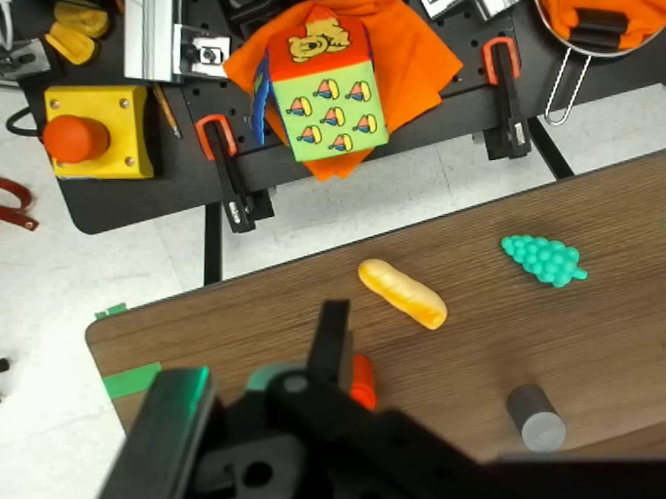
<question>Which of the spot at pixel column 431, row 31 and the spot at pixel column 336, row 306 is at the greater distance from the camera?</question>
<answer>the spot at pixel column 431, row 31</answer>
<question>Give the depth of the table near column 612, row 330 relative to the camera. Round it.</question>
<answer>60 cm</answer>
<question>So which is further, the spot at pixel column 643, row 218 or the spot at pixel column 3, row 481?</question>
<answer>the spot at pixel column 3, row 481</answer>
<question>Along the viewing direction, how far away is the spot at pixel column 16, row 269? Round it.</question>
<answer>136 cm</answer>
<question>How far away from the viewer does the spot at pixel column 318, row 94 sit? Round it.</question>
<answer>53 cm</answer>
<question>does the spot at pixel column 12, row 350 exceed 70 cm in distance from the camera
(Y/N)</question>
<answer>Y</answer>
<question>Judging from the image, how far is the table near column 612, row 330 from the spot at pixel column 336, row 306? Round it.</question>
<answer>54 cm</answer>
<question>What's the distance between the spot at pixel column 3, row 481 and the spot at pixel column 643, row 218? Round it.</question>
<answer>148 cm</answer>
